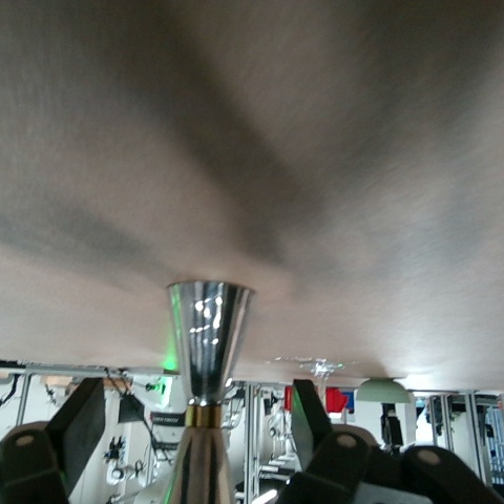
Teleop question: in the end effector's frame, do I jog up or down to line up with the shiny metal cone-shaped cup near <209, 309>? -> up
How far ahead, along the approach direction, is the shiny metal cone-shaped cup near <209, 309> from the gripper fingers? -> ~0.7 cm
